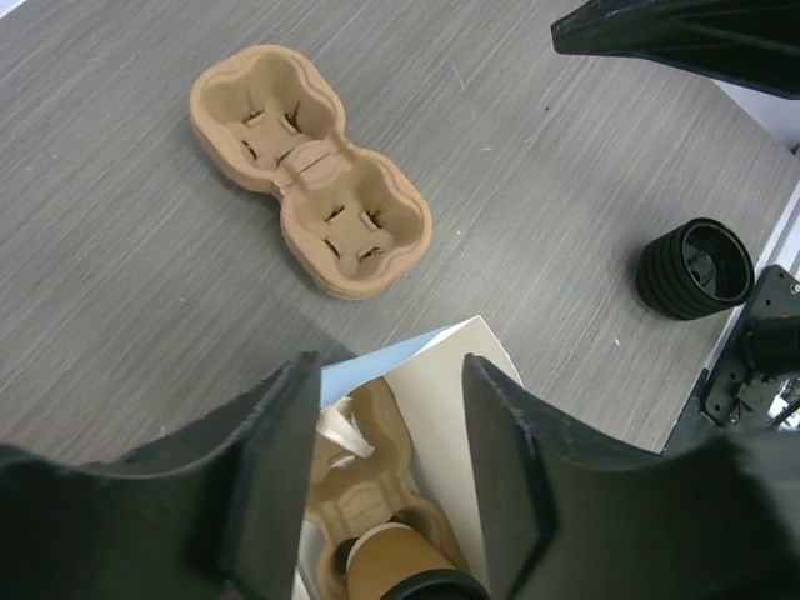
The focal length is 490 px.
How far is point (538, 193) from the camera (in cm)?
49.8
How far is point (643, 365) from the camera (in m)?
0.49
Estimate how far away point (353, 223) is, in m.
0.42
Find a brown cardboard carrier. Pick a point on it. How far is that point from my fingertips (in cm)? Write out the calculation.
Where the fingertips would meet: pixel (390, 362), depth ≈ 14.9 cm
Brown cardboard carrier: pixel (268, 118), depth ≈ 42.0 cm
Ahead = object depth - fingertip depth = 42.0 - 14.9 = 27.1 cm
Right of the fingertips ≈ -11.1 cm
Down from the fingertips ≈ -17.7 cm
Distance = √(ahead² + right² + down²) = √(27.1² + (-11.1)² + (-17.7)²) = 34.2 cm
